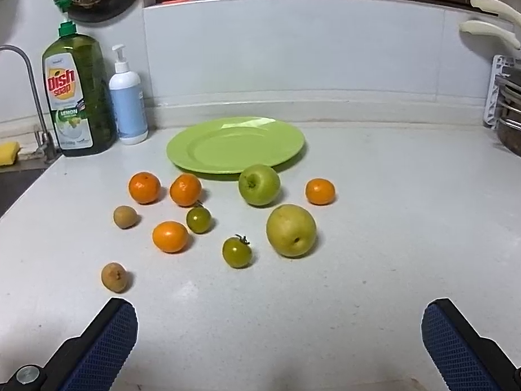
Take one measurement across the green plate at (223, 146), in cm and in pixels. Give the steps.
Actual span ≈ 22.1 cm
Opposite edges: (166, 148), (304, 141)
Span in pixels = √((304 − 166)² + (148 − 141)²) = 138 px
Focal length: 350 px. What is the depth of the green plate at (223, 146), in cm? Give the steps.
Distance = focal length × actual span / span in pixels = 350 × 22.1 / 138 = 56.1 cm
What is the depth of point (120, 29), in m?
0.572
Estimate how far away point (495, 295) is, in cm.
28.3
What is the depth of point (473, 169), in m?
0.502
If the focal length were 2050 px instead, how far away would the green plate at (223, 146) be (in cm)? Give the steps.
Distance = focal length × actual span / span in pixels = 2050 × 22.1 / 138 = 328.3 cm
